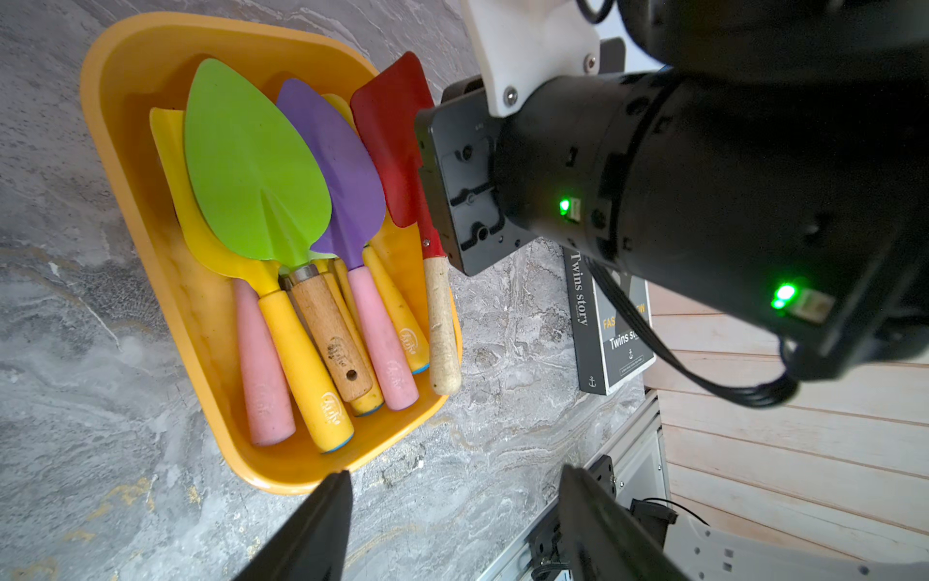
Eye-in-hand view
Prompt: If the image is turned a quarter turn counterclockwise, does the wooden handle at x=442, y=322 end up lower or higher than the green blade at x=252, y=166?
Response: higher

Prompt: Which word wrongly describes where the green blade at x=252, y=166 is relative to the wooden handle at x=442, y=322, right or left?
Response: right

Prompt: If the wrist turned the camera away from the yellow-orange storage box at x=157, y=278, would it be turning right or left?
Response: right

